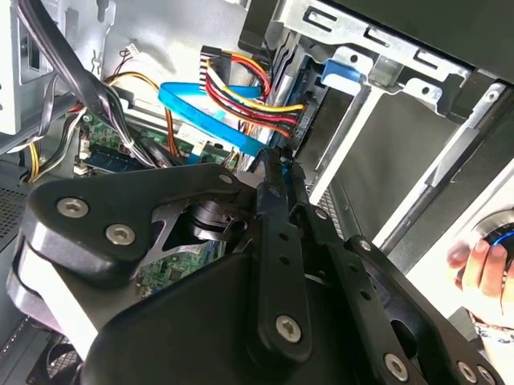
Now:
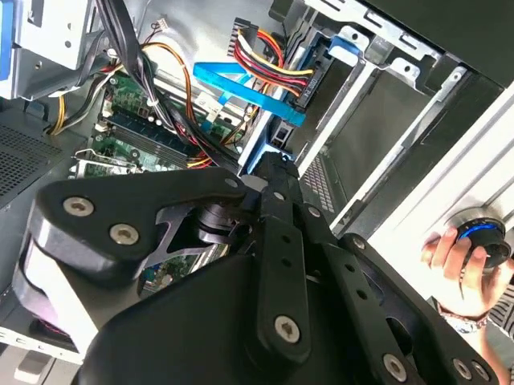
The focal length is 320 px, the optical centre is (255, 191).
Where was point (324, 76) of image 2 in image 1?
[318, 109]
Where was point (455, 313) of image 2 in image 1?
[493, 326]
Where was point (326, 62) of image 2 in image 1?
[319, 91]
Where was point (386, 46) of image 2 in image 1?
[396, 64]
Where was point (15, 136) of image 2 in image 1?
out of view
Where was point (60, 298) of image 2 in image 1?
on the gripper
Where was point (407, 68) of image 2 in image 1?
[425, 90]
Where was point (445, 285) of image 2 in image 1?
[482, 300]
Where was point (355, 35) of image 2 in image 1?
[354, 57]
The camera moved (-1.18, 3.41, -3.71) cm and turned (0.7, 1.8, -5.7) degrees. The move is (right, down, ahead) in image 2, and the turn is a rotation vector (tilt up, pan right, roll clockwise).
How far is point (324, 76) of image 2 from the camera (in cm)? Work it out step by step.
Match in image 1: (318, 109)
Lens distortion: small
Corrected for the turn = (318, 109) rotated by (-0.7, -1.8, 5.7) degrees = (315, 120)
Parallax in y = 120 - 76 = 44 px
Pixels from centre = 120 - 191 = -71 px
Depth = (focal length × move down - pixels from centre × move ahead) / parallax = (320 × 3.41 - (-71) × (-3.71)) / 44 = (1091.2 - 263.41) / 44 = 827.79 / 44 = 18.8 cm
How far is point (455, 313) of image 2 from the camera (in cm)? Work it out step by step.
Match in image 1: (493, 326)
Lens distortion: small
Corrected for the turn = (493, 326) rotated by (-0.7, -1.8, 5.7) degrees = (465, 350)
Parallax in y = 350 - 313 = 37 px
Pixels from centre = 350 - 191 = 159 px
Depth = (focal length × move down - pixels from centre × move ahead) / parallax = (320 × 3.41 - 159 × (-3.71)) / 37 = (1091.2 - (-589.89)) / 37 = 1681.09 / 37 = 45.4 cm
